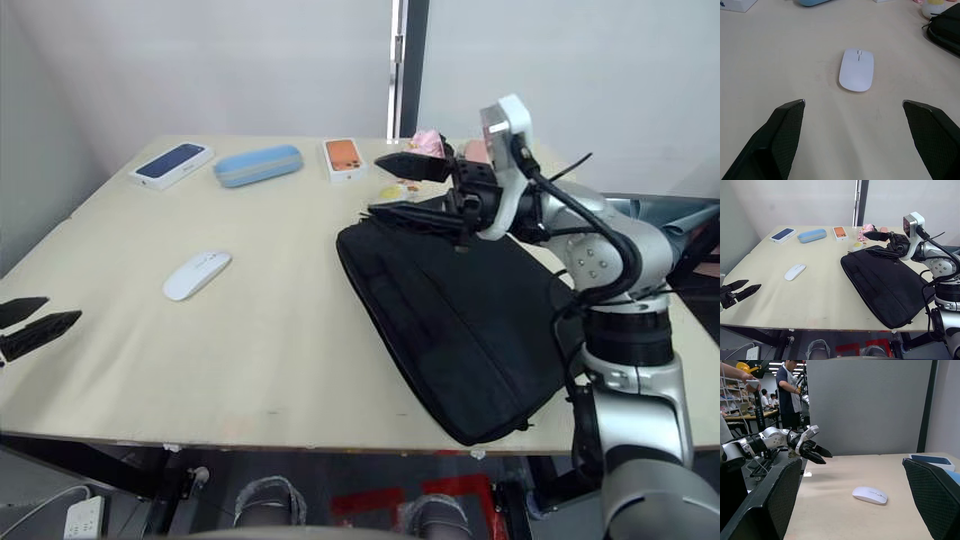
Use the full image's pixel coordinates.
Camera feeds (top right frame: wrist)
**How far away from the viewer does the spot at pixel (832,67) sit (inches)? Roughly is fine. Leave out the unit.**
11

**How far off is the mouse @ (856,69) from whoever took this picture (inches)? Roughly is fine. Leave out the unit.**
10

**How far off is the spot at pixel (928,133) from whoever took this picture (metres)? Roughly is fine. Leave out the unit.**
0.07

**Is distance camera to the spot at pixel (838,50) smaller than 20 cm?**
nope

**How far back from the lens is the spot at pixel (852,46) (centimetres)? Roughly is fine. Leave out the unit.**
32

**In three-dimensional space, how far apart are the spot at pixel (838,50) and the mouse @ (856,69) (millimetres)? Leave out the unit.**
74

